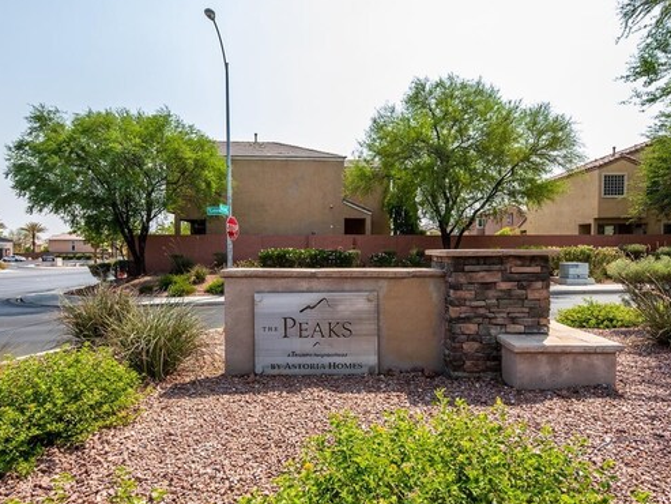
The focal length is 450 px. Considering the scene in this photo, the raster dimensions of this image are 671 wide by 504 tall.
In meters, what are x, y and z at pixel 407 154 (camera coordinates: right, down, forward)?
(4.00, -5.33, 24.35)

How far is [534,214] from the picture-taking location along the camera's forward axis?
3899 centimetres

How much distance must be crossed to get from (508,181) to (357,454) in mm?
25279

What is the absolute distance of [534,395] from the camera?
4.79 meters

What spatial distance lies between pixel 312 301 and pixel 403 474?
3.97m

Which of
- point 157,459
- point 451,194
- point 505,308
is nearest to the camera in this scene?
point 157,459

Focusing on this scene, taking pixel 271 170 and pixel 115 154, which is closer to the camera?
pixel 115 154

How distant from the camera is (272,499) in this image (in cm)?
209

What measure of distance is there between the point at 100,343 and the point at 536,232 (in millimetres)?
38916

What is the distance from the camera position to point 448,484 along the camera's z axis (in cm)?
200

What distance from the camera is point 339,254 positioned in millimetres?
23518

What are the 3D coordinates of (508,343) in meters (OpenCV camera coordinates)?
(2.03, 1.07, 5.08)

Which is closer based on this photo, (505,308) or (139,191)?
(505,308)

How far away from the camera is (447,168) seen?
78.6ft

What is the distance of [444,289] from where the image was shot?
5.86 metres

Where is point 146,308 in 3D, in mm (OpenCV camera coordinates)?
(-2752, 830, 6726)

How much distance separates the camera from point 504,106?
946 inches

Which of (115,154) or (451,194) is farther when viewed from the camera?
(451,194)

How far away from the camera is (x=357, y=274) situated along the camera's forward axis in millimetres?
5899

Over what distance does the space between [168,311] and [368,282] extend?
2879 mm

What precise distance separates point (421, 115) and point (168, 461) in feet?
76.2

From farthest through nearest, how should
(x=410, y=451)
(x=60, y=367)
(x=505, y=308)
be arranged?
(x=505, y=308), (x=60, y=367), (x=410, y=451)

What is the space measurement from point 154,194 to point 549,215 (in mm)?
30267
